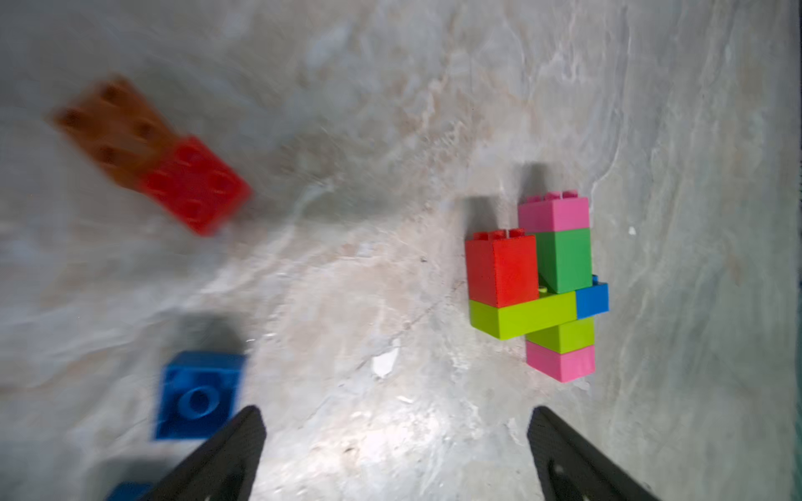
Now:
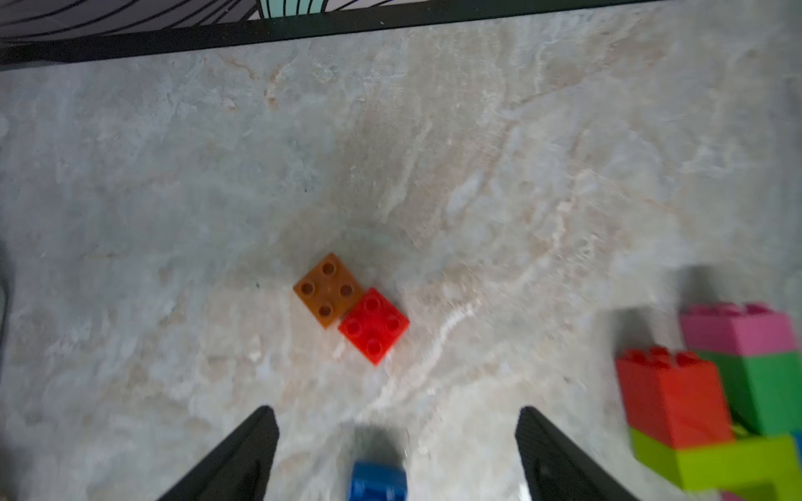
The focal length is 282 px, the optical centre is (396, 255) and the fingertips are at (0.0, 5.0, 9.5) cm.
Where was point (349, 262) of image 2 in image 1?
[160, 104]
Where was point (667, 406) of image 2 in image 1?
[497, 272]
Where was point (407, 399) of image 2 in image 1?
[252, 282]
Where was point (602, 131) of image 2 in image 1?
[479, 10]
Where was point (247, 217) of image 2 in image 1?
out of view
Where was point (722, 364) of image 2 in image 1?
[539, 237]
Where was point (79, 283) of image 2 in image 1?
out of view
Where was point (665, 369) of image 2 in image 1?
[500, 240]
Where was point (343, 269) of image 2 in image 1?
[143, 104]
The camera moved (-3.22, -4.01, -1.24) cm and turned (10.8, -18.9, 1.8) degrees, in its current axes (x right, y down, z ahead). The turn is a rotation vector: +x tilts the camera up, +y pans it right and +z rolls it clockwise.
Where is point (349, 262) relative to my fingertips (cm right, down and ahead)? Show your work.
Same point in image 1: (160, 104)
Lens distortion: small, but non-square pixels can throw off triangulation
Depth by eye ≈ 19.2 cm
Right of the camera = (x − centre x) × depth ÷ focal length = (349 − 396) × 19.2 ÷ 282 = -3.2 cm
Down from the camera = (y − centre y) × depth ÷ focal length = (262 − 255) × 19.2 ÷ 282 = 0.5 cm
Offset = (right, down, depth) − fingertips = (-3.2, 0.5, 19.2) − (0.0, 5.0, 9.5) = (-3.2, -4.5, 9.7) cm
Between the fingers? no
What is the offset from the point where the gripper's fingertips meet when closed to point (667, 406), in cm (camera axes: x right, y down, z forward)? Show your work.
Same point in image 1: (497, 272)
Lens distortion: small, but non-square pixels can throw off triangulation
Depth by eye ≈ 15.7 cm
Right of the camera ≈ 15.2 cm
Down from the camera ≈ 7.9 cm
Offset = (right, down, depth) − fingertips = (15.2, 7.9, 15.7) − (0.0, 5.0, 9.5) = (15.2, 2.9, 6.2) cm
Between the fingers? no
